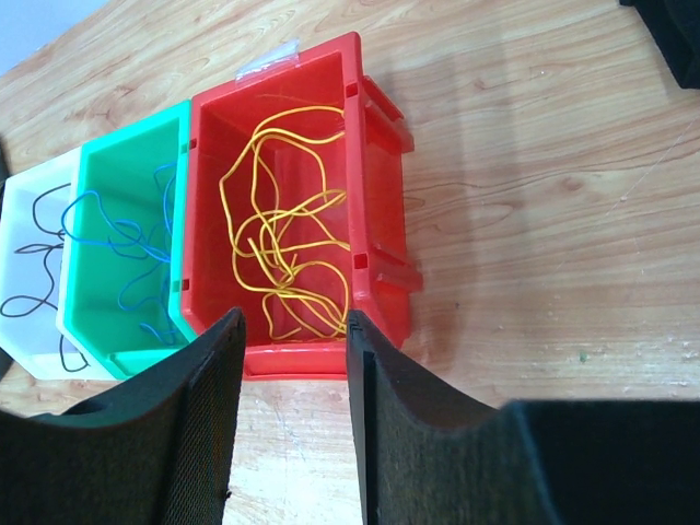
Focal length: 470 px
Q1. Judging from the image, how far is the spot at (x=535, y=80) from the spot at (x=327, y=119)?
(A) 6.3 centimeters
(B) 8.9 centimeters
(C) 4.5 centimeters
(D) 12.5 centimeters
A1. D

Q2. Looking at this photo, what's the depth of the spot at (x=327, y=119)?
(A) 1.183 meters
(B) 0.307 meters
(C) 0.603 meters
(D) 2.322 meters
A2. B

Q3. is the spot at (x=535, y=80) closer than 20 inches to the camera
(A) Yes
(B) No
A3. A

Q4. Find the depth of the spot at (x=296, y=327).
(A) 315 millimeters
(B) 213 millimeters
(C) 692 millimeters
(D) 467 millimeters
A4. A

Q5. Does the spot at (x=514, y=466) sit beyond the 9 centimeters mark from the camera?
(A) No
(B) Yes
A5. A

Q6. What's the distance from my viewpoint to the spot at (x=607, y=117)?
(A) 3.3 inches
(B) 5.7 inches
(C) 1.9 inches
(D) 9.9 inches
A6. D

